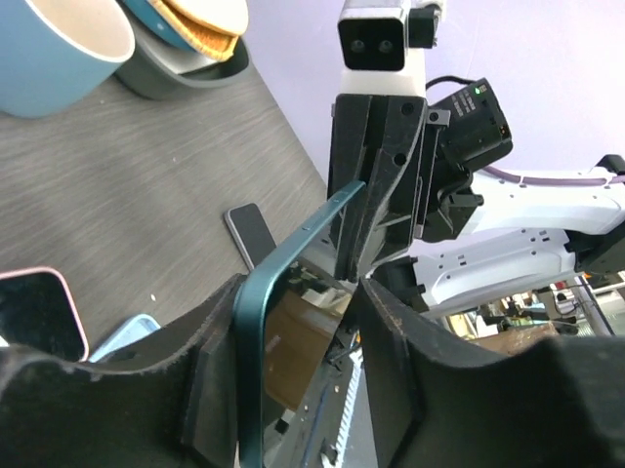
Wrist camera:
With the gripper as reference, the phone seen at (40, 319) sits to the left.
The distance from the camera to the phone seen at (40, 319) is 0.250 m.
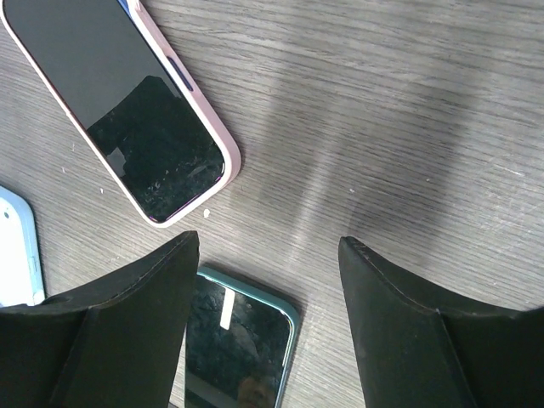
With the gripper as reference, the light blue phone case seen at (210, 274) sits to the left.
The distance from the camera to the blue-edged smartphone seen at (21, 282) is 0.303 m.
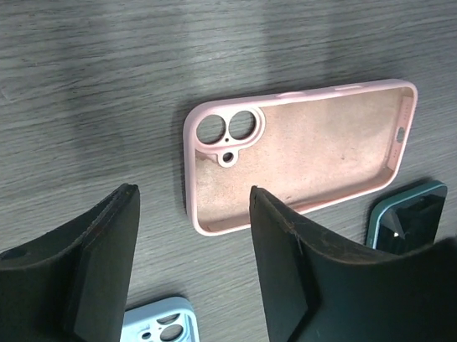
With the gripper as reference, the pink-cased phone sits to the right.
The distance from the camera to the blue-edged smartphone seen at (404, 221) is 0.251 m.
